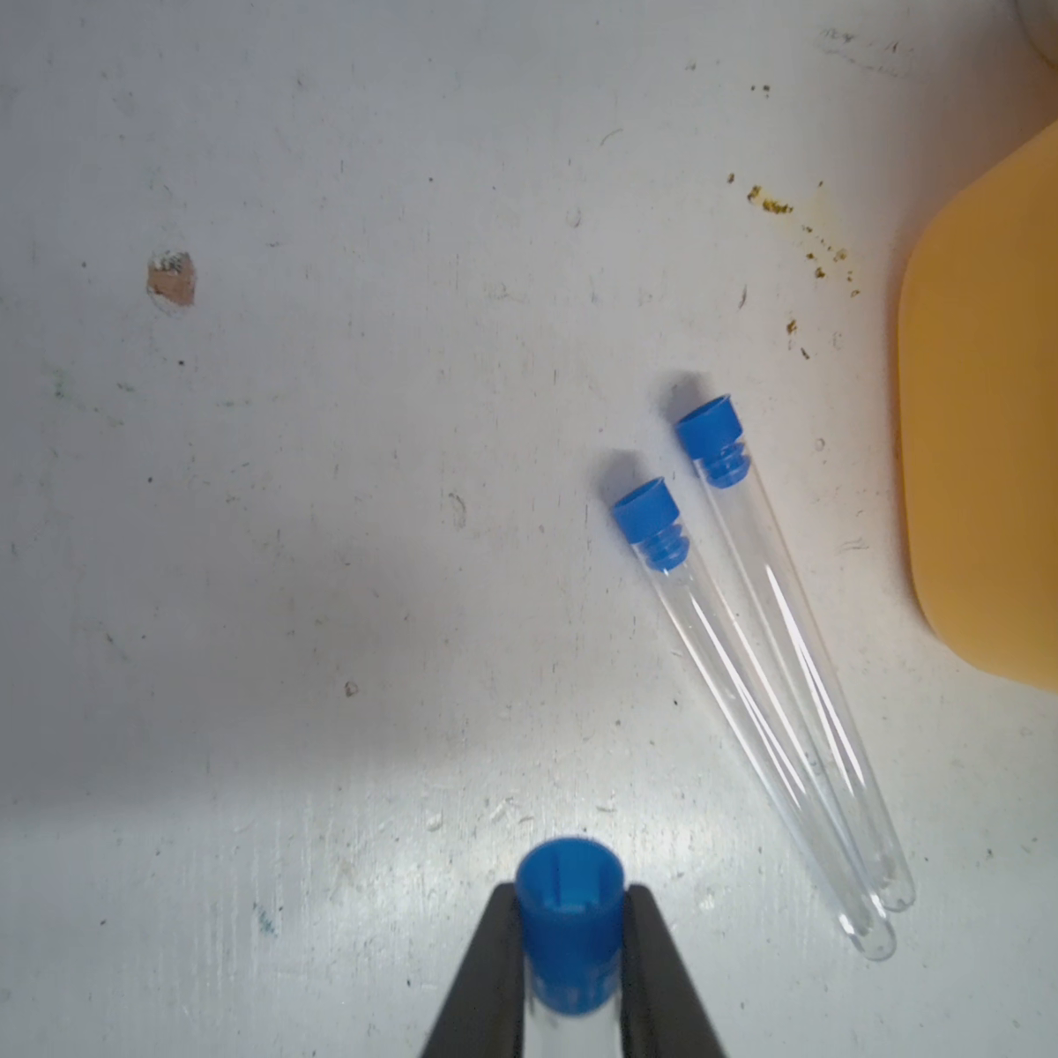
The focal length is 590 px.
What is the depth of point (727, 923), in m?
0.180
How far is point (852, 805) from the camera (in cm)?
18.9
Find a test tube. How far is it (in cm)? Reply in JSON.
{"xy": [712, 435], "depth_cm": 16.0}
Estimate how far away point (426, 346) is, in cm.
14.9
